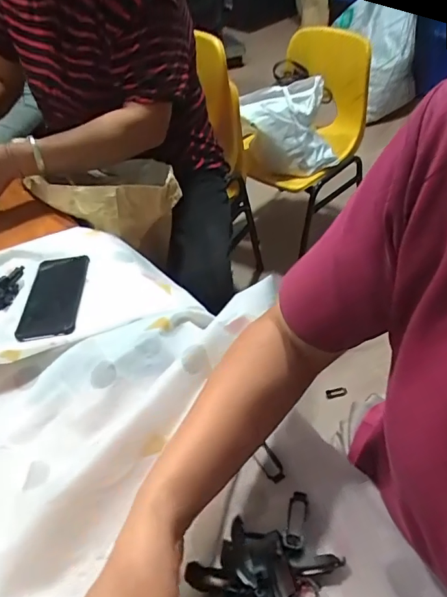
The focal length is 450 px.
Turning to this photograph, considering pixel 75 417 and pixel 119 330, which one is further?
pixel 119 330

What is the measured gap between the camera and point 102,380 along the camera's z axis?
0.503 meters

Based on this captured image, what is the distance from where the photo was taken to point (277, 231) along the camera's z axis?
1.718m

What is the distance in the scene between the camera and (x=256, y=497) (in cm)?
42.3

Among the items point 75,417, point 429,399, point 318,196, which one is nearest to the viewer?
point 429,399

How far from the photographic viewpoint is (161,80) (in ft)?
2.434

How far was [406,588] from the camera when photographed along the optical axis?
36.5cm

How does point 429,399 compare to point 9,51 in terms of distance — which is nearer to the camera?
point 429,399

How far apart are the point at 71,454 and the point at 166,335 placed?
0.168 meters

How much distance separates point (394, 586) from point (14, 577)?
0.319 m

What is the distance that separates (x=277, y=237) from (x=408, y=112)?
79.3 cm

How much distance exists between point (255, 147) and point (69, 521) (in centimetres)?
109.9

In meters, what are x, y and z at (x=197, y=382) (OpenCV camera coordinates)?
(-0.027, 0.090, 0.477)

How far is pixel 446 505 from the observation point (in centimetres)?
25.7

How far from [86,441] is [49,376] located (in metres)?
0.107

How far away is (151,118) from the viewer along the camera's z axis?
2.504ft

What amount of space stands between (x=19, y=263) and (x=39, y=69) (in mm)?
431

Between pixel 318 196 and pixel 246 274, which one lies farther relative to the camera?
pixel 246 274

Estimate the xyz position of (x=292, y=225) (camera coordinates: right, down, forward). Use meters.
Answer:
(0.271, -0.283, 1.745)

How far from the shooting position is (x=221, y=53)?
1.000 metres

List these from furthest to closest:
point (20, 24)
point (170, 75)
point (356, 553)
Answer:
point (20, 24) > point (170, 75) > point (356, 553)

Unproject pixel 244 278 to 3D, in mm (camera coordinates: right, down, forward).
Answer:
(66, -64, 1391)

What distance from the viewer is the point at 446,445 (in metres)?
0.256
